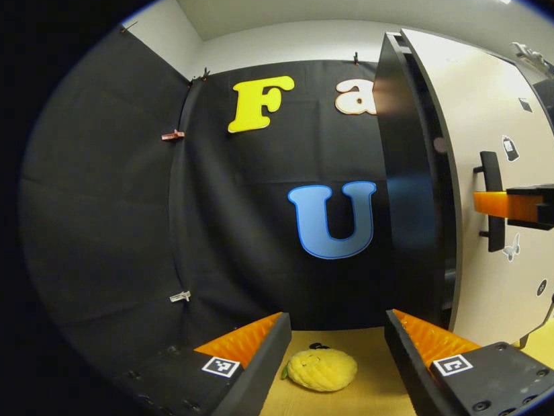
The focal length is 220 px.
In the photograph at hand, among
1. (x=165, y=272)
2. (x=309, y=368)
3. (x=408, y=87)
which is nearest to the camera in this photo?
(x=408, y=87)

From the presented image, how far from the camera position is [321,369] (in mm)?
404

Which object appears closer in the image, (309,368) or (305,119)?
(309,368)

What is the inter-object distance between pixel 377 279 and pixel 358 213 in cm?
32.6

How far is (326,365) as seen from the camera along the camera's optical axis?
0.413 metres

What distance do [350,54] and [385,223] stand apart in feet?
3.374

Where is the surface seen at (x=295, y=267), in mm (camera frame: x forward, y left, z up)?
(822, -64, -265)

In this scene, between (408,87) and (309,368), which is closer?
(408,87)

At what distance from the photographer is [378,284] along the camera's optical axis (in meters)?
0.762

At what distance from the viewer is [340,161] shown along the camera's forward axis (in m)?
0.808

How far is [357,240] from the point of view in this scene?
2.599ft

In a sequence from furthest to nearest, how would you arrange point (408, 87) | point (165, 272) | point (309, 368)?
point (165, 272) > point (309, 368) > point (408, 87)

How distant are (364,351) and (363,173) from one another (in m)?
0.768

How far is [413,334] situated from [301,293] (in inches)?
31.29

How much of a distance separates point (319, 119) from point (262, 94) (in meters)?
0.305

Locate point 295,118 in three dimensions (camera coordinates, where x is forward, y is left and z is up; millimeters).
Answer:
(836, -59, 426)

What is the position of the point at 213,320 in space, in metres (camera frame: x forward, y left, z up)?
(0.828, 0.327, -0.556)

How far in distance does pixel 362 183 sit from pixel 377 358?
746mm

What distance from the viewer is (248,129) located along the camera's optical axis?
0.846m

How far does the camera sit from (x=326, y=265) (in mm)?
806

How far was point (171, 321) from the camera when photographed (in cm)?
67.0

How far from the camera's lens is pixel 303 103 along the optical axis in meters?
0.838

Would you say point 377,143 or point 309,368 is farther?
point 377,143
